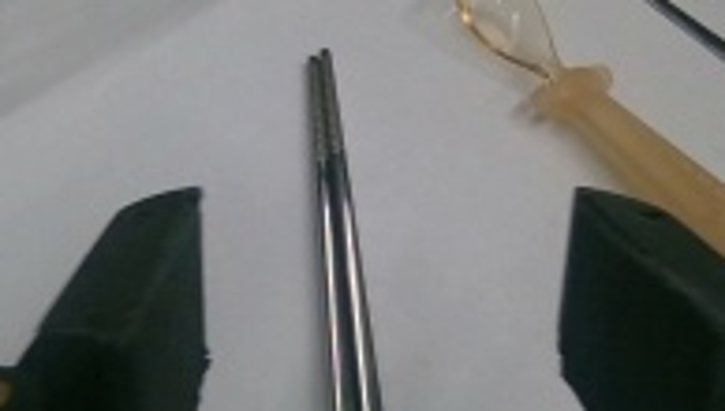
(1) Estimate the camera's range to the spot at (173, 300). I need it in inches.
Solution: Its depth is about 3.4 in.
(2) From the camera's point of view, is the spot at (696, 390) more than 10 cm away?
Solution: No
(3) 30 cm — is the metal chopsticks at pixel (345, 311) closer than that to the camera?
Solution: Yes
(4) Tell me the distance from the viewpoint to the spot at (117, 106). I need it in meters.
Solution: Approximately 0.206 m.
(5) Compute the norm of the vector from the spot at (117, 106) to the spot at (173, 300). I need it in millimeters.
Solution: Roughly 133 mm in a straight line.
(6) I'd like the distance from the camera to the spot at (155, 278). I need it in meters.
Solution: 0.081 m.
